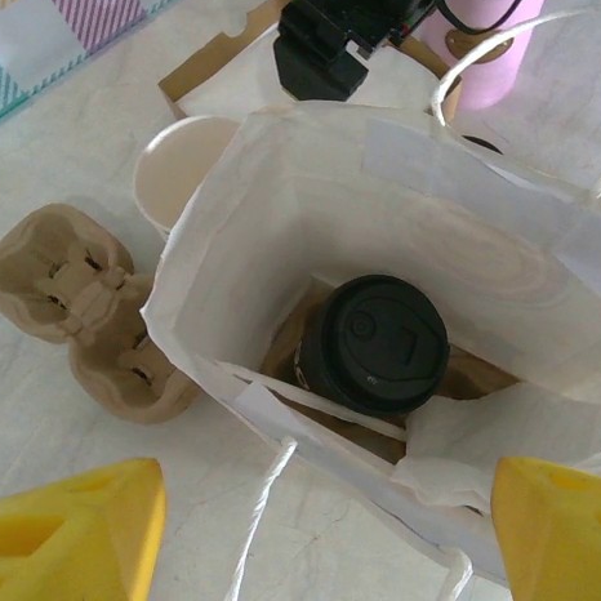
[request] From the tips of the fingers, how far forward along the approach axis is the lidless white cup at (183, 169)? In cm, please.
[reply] The lidless white cup at (183, 169) is 28 centimeters ahead.
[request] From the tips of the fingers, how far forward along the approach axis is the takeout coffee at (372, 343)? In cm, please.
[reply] The takeout coffee at (372, 343) is 19 centimeters ahead.
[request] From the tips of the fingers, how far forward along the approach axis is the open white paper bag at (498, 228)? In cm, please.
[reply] The open white paper bag at (498, 228) is 17 centimeters ahead.
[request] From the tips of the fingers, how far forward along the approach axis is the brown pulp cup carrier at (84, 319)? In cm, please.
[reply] The brown pulp cup carrier at (84, 319) is 29 centimeters ahead.
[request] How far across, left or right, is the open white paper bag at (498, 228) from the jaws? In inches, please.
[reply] It comes to 3 inches to the right.
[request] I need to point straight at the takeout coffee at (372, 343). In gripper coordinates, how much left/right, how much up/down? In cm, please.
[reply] The alignment correction needed for the takeout coffee at (372, 343) in gripper coordinates is 3 centimeters to the right and 9 centimeters down.
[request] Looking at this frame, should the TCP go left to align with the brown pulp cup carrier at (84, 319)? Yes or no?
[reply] yes
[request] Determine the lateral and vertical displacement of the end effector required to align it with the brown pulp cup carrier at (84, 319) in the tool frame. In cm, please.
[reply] Aligning the claw with the brown pulp cup carrier at (84, 319) in the gripper frame takes 19 centimeters to the left and 13 centimeters down.
